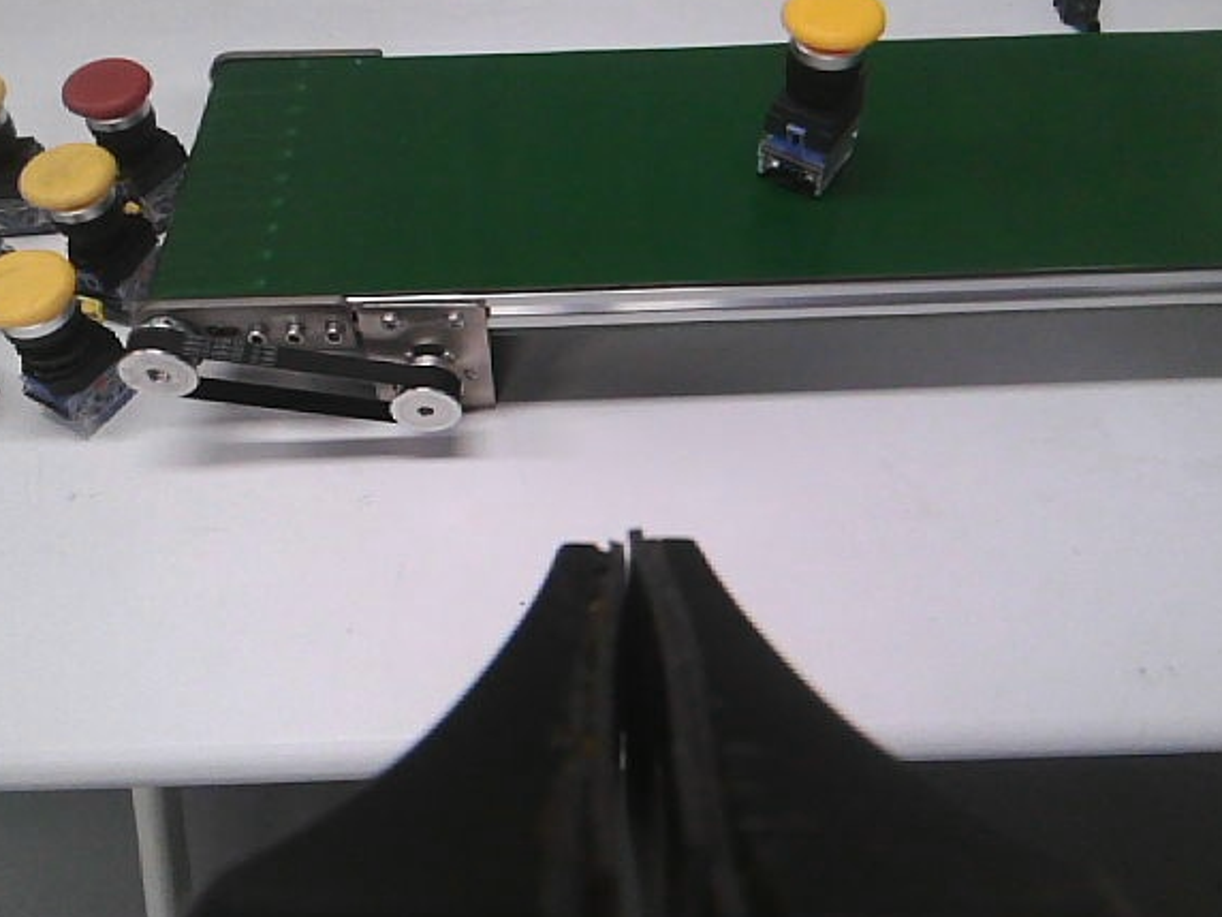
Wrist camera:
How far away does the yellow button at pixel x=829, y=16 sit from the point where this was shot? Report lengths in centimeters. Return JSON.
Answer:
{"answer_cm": 38.7}
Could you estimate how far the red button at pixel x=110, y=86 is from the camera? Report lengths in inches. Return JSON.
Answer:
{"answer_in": 18.4}
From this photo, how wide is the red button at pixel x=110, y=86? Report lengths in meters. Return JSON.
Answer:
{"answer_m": 0.038}
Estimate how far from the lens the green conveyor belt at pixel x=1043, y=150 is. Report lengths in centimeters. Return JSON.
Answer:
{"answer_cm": 44.7}
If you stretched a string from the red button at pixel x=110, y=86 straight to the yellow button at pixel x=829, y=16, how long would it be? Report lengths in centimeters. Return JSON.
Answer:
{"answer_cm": 31.4}
